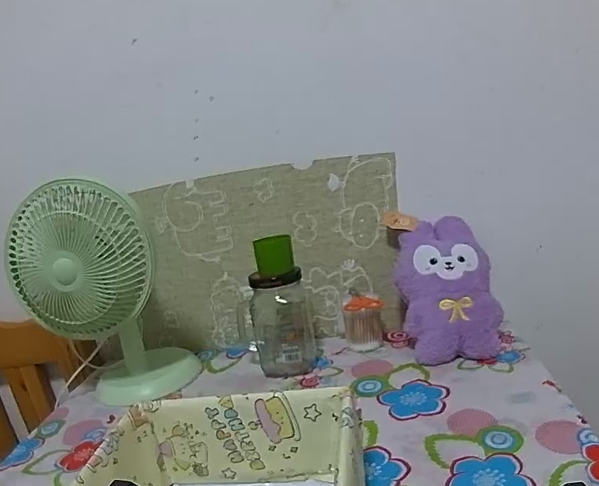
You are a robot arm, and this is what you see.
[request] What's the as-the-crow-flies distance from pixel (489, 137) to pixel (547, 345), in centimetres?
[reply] 36.7
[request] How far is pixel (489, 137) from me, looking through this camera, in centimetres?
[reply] 69.2
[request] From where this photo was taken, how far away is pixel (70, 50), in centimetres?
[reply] 73.4
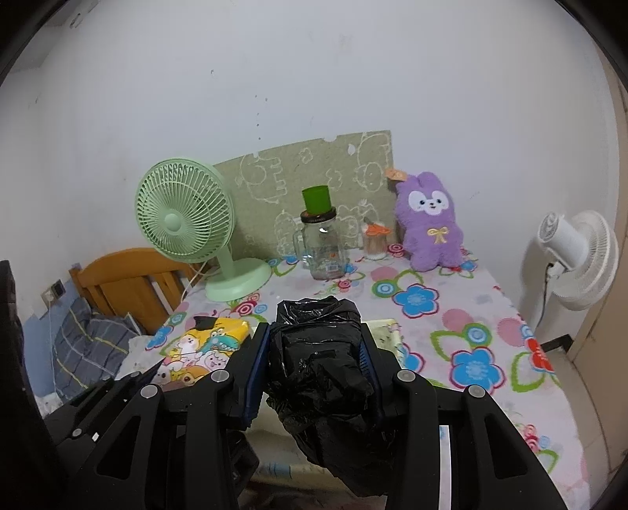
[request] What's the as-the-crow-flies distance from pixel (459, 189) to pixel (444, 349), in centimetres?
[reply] 42.1
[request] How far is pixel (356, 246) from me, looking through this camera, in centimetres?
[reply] 61.3
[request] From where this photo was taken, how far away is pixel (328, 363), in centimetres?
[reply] 7.7
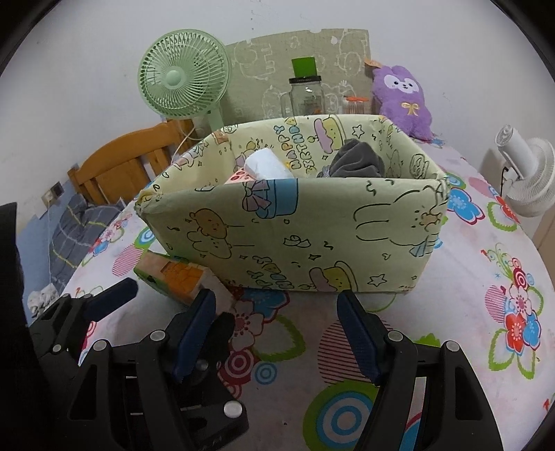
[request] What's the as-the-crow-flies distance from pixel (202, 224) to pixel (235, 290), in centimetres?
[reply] 7.7
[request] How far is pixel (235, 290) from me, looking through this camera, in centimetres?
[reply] 17.5
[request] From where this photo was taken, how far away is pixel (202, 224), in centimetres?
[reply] 12.0
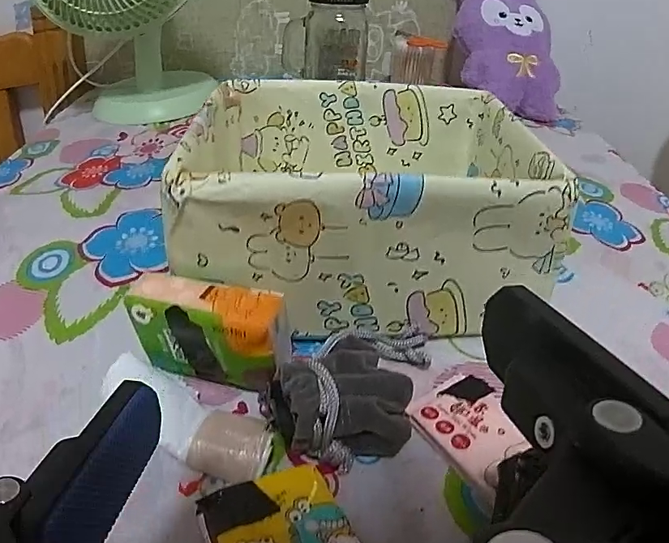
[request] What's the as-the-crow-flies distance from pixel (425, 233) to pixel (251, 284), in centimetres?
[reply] 8.4
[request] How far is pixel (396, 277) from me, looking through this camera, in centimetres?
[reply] 23.7
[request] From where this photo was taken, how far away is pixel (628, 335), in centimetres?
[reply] 27.1
